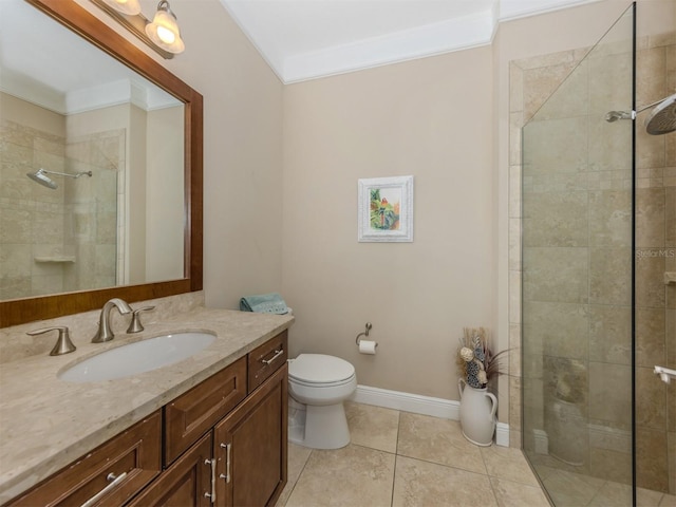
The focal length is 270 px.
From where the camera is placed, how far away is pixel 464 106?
1.85m

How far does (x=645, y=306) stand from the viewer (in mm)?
1292

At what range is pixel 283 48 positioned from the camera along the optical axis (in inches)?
83.1

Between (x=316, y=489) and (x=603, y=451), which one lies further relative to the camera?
(x=316, y=489)

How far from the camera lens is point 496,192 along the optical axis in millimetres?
1688

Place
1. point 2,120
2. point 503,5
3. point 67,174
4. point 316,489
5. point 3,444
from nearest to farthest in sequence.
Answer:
point 3,444
point 2,120
point 67,174
point 316,489
point 503,5

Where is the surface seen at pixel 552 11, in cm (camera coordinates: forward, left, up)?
(157, -123, 139)

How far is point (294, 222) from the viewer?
2254mm

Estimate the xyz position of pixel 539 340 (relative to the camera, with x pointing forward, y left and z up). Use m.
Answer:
(1.51, -1.11, -0.48)

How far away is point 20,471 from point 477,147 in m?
2.24

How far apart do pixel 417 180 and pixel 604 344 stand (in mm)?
1326

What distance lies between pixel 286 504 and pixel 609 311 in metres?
1.65

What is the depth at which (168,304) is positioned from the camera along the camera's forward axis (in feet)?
4.09

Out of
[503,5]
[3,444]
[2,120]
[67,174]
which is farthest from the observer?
[503,5]

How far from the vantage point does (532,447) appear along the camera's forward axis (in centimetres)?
152

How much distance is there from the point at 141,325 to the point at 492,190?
2035 mm

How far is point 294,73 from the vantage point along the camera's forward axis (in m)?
2.21

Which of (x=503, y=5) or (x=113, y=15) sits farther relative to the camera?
(x=503, y=5)

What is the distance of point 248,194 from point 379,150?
100cm

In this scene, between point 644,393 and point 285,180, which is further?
point 285,180

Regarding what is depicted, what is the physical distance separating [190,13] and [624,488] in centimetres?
274

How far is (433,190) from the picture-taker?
1.92m

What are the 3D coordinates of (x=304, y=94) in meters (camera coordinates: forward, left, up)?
(2.22, 0.27, 1.29)
